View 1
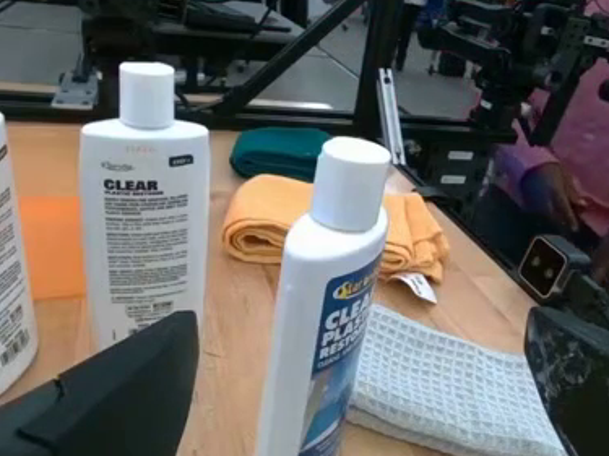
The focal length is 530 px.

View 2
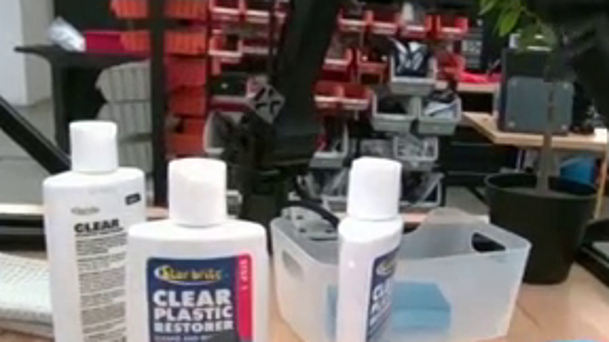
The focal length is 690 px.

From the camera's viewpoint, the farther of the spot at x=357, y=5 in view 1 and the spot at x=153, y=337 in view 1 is the spot at x=357, y=5 in view 1.
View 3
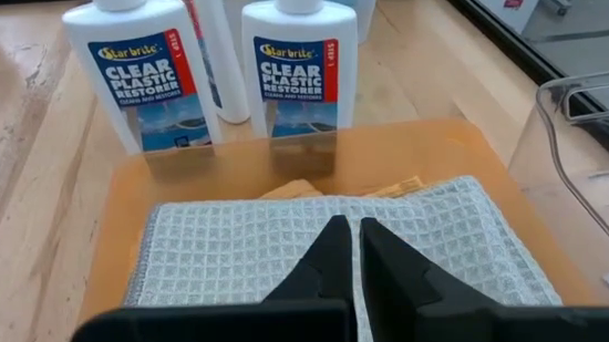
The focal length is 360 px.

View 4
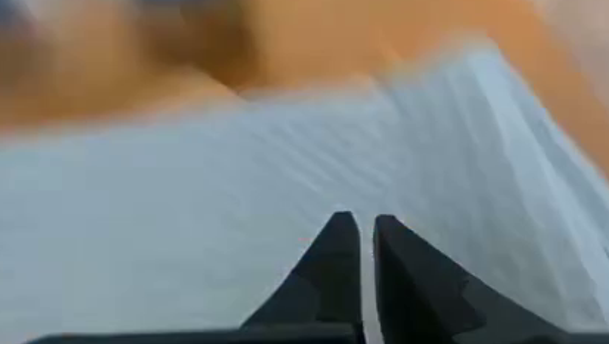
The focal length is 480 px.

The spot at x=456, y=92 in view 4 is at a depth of 139 millimetres.
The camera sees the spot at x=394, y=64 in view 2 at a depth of 2304 millimetres.
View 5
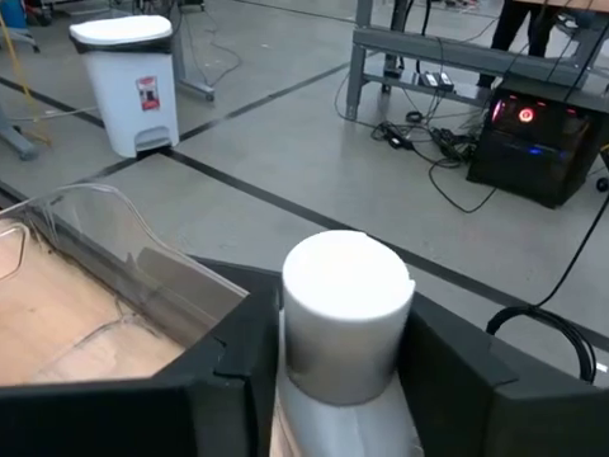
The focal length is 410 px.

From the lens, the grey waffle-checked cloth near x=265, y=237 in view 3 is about 189 millimetres away.
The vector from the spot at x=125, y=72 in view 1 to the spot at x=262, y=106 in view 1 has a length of 552 millimetres.
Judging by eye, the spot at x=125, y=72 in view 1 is 255 millimetres from the camera.
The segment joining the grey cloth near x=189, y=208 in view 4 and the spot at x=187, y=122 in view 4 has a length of 28 millimetres.
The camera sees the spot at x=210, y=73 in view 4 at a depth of 223 millimetres.
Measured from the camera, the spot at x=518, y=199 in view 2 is 674 millimetres away.
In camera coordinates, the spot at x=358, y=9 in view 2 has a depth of 2356 millimetres.
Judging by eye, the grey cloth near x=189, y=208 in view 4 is 130 millimetres from the camera.
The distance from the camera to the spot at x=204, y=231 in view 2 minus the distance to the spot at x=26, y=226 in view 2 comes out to -437 millimetres.
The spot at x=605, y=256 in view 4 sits 120 millimetres from the camera.
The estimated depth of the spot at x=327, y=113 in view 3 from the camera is 244 millimetres.
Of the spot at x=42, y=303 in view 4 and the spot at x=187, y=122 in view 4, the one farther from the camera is the spot at x=187, y=122 in view 4.
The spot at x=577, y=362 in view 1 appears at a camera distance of 88 millimetres.
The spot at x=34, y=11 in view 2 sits 5244 millimetres from the camera.
